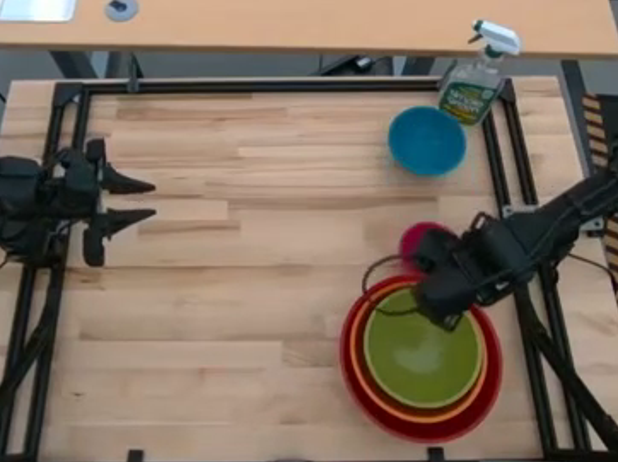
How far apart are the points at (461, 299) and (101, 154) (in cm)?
53.7
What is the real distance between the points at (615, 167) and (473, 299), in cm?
22.7
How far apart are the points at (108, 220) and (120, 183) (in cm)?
7.6
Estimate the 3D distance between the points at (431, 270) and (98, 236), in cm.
46.4
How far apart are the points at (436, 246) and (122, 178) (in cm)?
46.9
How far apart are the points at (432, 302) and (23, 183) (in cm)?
52.8
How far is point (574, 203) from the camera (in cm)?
62.9
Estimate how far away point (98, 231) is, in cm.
74.3
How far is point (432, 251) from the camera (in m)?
0.776
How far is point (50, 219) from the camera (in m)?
0.765
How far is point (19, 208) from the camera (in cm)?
71.6
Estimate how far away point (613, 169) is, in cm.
63.4
